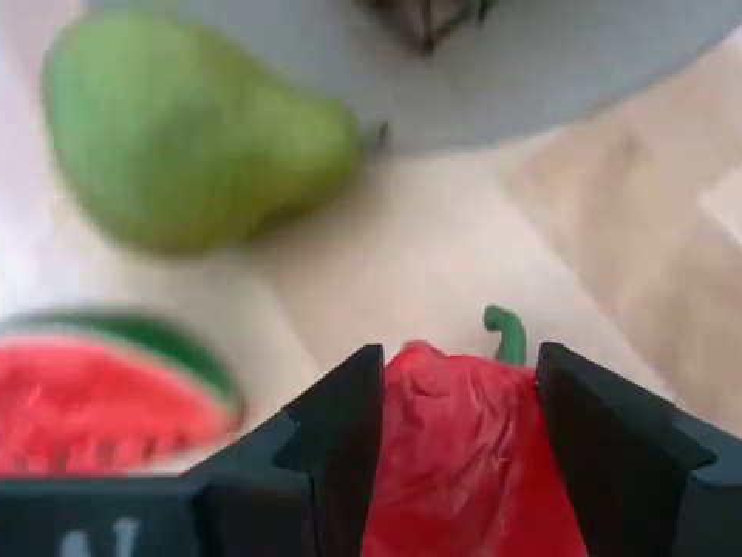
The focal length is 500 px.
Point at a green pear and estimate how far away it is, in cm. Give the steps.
Location: (203, 149)
Edge pixels: (127, 243), (239, 47)
Apparent span = √((239 − 127)² + (243 − 47)²) = 226 px
True span ≈ 6.9 cm
Depth = focal length × true span / apparent span = 500 × 6.9 / 226 = 15.3 cm
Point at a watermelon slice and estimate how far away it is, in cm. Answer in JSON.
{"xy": [82, 393], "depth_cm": 16.7}
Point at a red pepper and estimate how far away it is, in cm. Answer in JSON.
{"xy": [467, 500], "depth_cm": 10.8}
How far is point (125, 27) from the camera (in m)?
0.136
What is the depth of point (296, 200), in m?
0.168
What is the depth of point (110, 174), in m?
0.134
